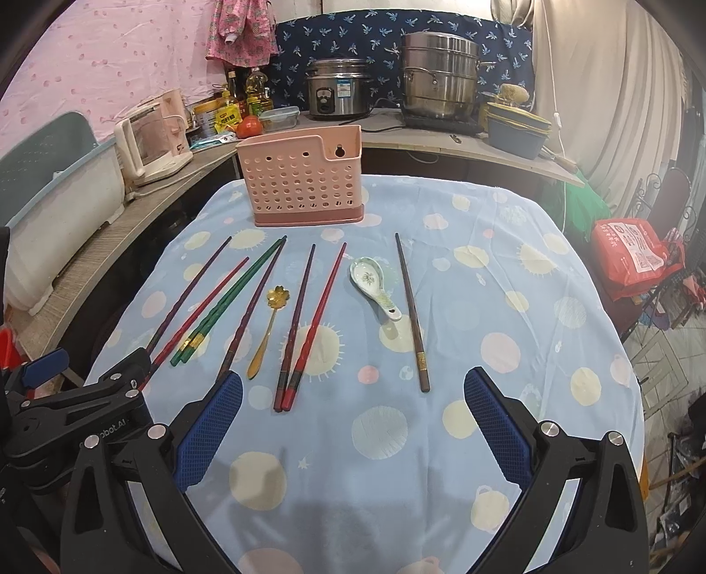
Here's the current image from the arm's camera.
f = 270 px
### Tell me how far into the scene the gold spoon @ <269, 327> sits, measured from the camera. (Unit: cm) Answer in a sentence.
Along the camera's viewing axis, the gold spoon @ <269, 327> is 28.9 cm out.

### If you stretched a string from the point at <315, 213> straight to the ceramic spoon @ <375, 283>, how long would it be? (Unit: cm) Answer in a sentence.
The distance separating the point at <315, 213> and the ceramic spoon @ <375, 283> is roughly 16.9 cm.

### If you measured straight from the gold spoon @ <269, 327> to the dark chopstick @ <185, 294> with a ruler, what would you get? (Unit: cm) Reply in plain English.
Straight-line distance, the gold spoon @ <269, 327> to the dark chopstick @ <185, 294>: 15.0 cm.

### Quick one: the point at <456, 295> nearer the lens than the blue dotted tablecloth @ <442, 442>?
no

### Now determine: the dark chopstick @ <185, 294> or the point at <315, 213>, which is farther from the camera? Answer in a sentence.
Depth comparison of the dark chopstick @ <185, 294> and the point at <315, 213>: the farther is the point at <315, 213>.

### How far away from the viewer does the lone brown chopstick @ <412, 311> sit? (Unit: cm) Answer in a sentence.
As far as I can tell, the lone brown chopstick @ <412, 311> is 29.1 cm from the camera.

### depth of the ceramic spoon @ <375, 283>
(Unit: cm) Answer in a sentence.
In this image, the depth of the ceramic spoon @ <375, 283> is roughly 32.1 cm.

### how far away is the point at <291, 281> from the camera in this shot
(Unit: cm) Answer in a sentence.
The photo places the point at <291, 281> at a depth of 33.5 cm.

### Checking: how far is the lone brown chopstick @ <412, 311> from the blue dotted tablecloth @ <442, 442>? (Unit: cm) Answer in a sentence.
The straight-line distance between the lone brown chopstick @ <412, 311> and the blue dotted tablecloth @ <442, 442> is 14.2 cm.

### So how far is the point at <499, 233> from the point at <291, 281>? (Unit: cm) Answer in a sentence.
From the point at <499, 233> to the point at <291, 281> it is 31.8 cm.

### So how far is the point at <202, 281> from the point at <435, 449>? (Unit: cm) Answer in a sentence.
The straight-line distance between the point at <202, 281> and the point at <435, 449> is 35.1 cm.

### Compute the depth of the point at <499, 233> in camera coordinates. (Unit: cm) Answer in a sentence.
Relative to the camera, the point at <499, 233> sits at a depth of 37.7 cm.

